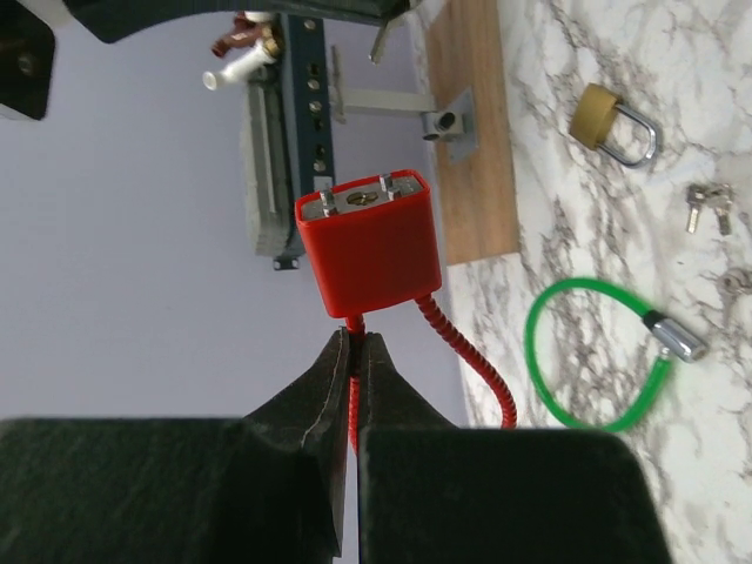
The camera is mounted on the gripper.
In this picture, how far from the camera is the red lock?

11.2 cm

Edge to edge, how wide is the red lock?

3.2 cm

The small metal key at <719, 199> is how far from the red lock at <367, 229>?

39.2 cm

